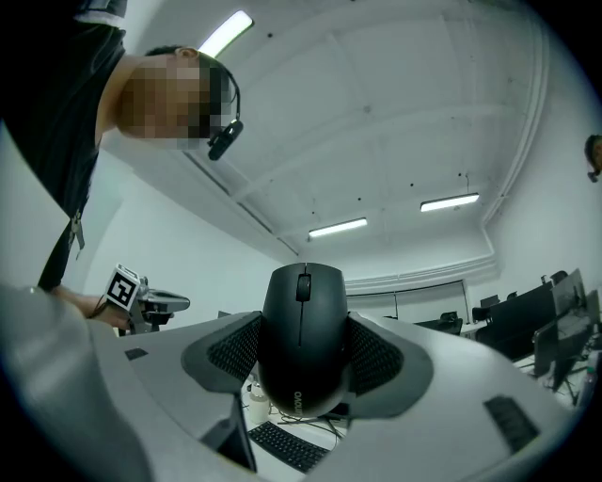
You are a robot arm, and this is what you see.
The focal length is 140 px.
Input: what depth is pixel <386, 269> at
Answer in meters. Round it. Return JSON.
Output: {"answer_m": 3.3}
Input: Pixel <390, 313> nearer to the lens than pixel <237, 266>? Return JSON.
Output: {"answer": false}
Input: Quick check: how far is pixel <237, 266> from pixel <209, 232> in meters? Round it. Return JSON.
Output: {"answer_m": 0.9}
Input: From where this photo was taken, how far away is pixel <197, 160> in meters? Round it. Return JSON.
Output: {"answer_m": 2.2}
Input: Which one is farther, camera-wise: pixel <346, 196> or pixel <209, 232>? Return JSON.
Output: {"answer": "pixel <346, 196>"}
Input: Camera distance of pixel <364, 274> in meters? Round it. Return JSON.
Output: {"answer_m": 3.5}
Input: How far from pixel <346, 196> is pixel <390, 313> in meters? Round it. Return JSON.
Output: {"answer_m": 3.1}
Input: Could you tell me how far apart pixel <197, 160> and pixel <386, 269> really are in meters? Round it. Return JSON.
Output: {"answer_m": 4.9}
